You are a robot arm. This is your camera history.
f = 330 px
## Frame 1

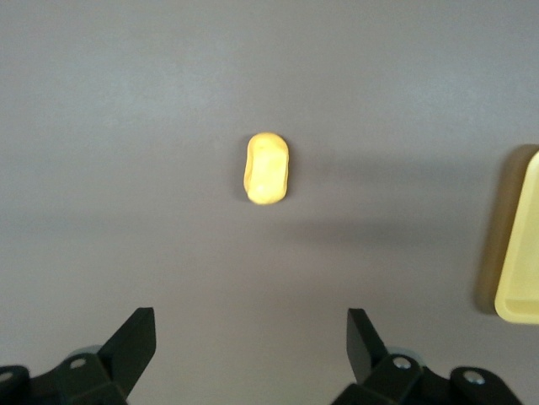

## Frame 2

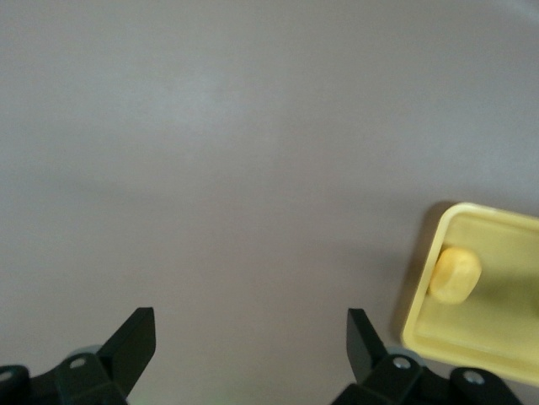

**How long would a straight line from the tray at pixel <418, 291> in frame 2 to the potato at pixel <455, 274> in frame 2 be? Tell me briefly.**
The distance is about 62 millimetres.

